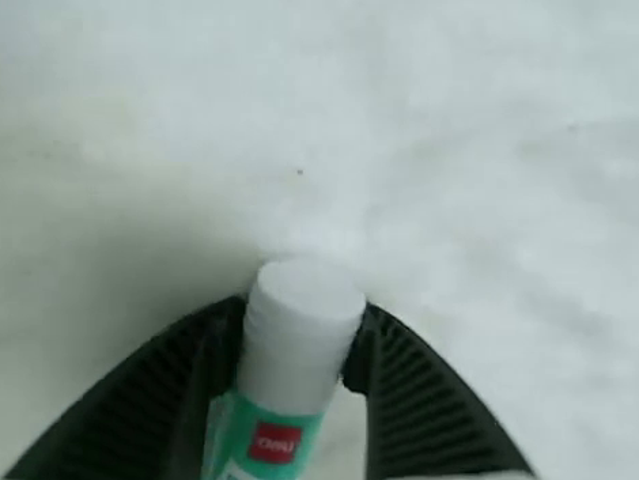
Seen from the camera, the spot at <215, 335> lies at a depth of 11 cm.
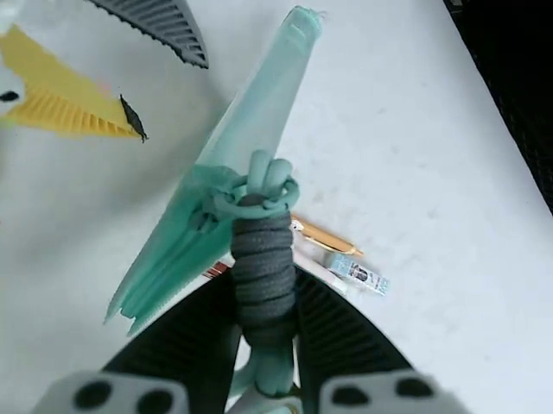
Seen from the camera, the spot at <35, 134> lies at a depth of 29 cm.
